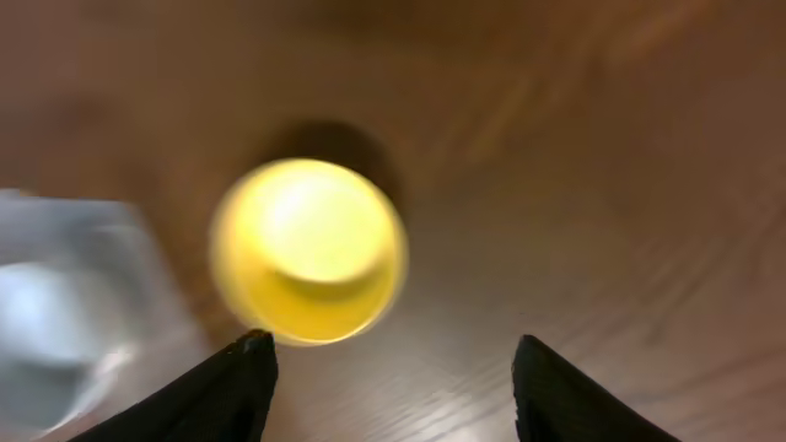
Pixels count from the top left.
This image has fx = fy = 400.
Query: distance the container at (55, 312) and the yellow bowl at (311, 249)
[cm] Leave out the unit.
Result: 21.4
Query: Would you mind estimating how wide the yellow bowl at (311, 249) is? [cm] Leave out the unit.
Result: 14.9
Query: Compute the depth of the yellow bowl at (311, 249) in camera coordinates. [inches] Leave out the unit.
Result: 11.4
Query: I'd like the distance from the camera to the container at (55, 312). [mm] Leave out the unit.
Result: 311
